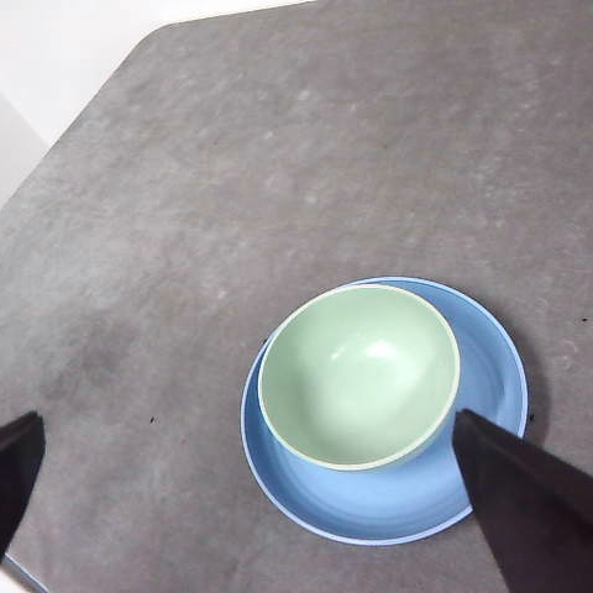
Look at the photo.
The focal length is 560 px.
Prompt: Which way must you shift to be aligned with the green bowl at (361, 374): left or right? Use a full sentence.
Response: In this image, the green bowl at (361, 374) sits on the gripper's right.

Prompt: Which way must you shift to be aligned with the blue plate at (486, 372): left or right? Use a full sentence.
Response: In this image, the blue plate at (486, 372) sits on the gripper's right.

Prompt: How far must the jaws travel forward to reach the level of the green bowl at (361, 374)? Roughly is fine. Use a full sentence.
Response: To be level with the green bowl at (361, 374), the gripper must still advance 11 inches.

